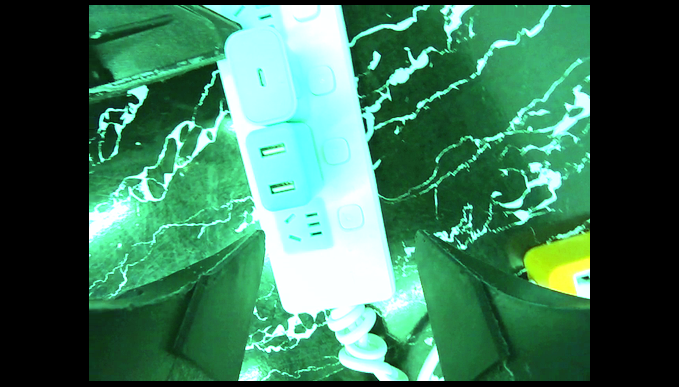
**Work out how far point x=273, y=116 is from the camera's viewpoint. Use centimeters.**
14.2 cm

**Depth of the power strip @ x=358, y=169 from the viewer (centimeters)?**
18.6 cm

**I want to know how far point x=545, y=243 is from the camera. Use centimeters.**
21.5 cm

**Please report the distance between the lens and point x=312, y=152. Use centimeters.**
16.6 cm

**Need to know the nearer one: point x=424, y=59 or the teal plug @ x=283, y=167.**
the teal plug @ x=283, y=167

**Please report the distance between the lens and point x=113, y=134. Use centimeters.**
22.7 cm

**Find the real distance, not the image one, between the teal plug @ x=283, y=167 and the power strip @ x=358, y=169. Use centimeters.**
5.6 cm

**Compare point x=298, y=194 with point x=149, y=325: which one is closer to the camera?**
point x=149, y=325

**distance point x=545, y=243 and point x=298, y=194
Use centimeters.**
18.2 cm

